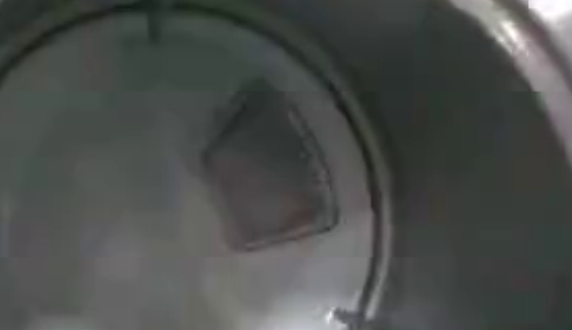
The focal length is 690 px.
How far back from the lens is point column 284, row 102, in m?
0.057 metres
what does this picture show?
A blurry view of a round, pale grey surface with a darker angular patch on it.
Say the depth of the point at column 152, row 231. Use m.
0.055 metres
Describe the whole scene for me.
A blurry, dim close-up of a pale grey round surface with a raised or outlined rim, on a darker grey background. A darker, angular, roughly five-sided shape with a slight pinkish tint sits on the round area. There are bright reflections near the top right corner and the bottom edge.
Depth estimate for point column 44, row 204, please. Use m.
0.053 metres
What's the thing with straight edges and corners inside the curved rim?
Unclear, a dark greyish, roughly five-sided patch or piece
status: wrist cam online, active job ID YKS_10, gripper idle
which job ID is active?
YKS_10
